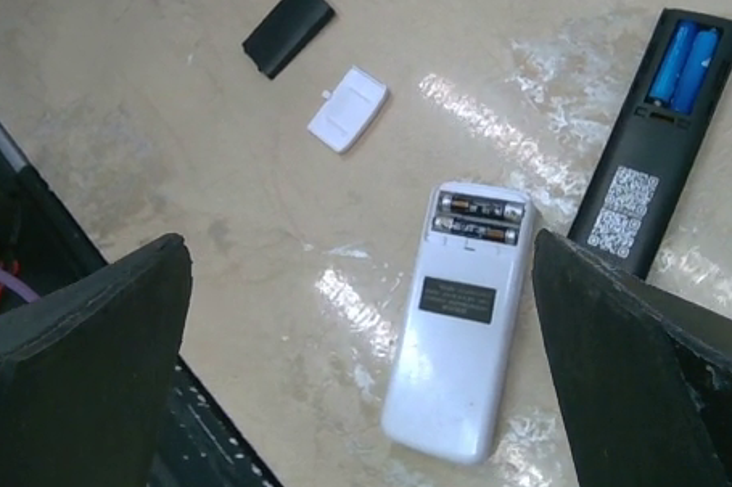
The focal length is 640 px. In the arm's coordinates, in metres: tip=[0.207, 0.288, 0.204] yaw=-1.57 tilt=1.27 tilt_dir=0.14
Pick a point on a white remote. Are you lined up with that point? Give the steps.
White remote: at (475, 241)
Spot straight below the gripper: (511, 330)
Offset right in the image ≈ -0.015 m
Offset up in the image ≈ 0.044 m
Image right, in the arm's axes = (cos(yaw), sin(yaw)) = (cos(-1.57), sin(-1.57)) = (0.001, -1.000)
Image up, in the arm's axes = (-sin(yaw), cos(yaw)) = (1.000, 0.001)
Move = offset right * image right + offset up * image up = -0.015 * (0.001, -1.000) + 0.044 * (1.000, 0.001) = (0.044, 0.015) m
Goal = tip + move = (0.207, 0.288) + (0.044, 0.015) = (0.251, 0.303) m
Distance to move = sqrt(0.044^2 + 0.015^2) = 0.046 m
Lined up (within 0.02 m)? 0.046 >= 0.02, so no
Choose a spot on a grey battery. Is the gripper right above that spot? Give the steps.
Grey battery: at (451, 201)
Spot straight below the gripper: (511, 330)
Offset right in the image ≈ -0.026 m
Offset up in the image ≈ 0.066 m
Image right, in the arm's axes = (cos(yaw), sin(yaw)) = (cos(-1.57), sin(-1.57)) = (0.001, -1.000)
Image up, in the arm's axes = (-sin(yaw), cos(yaw)) = (1.000, 0.001)
Move = offset right * image right + offset up * image up = -0.026 * (0.001, -1.000) + 0.066 * (1.000, 0.001) = (0.066, 0.026) m
Goal = tip + move = (0.207, 0.288) + (0.066, 0.026) = (0.273, 0.314) m
Distance to move = sqrt(0.066^2 + 0.026^2) = 0.071 m
Lined up (within 0.02 m)? 0.071 >= 0.02, so no
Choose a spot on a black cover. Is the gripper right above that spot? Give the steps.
Black cover: at (304, 12)
Spot straight below the gripper: (511, 330)
Offset right in the image ≈ -0.116 m
Offset up in the image ≈ 0.205 m
Image right, in the arm's axes = (cos(yaw), sin(yaw)) = (cos(-1.57), sin(-1.57)) = (0.001, -1.000)
Image up, in the arm's axes = (-sin(yaw), cos(yaw)) = (1.000, 0.001)
Move = offset right * image right + offset up * image up = -0.116 * (0.001, -1.000) + 0.205 * (1.000, 0.001) = (0.205, 0.116) m
Goal = tip + move = (0.207, 0.288) + (0.205, 0.116) = (0.412, 0.404) m
Distance to move = sqrt(0.205^2 + 0.116^2) = 0.236 m
Lined up (within 0.02 m)? 0.236 >= 0.02, so no
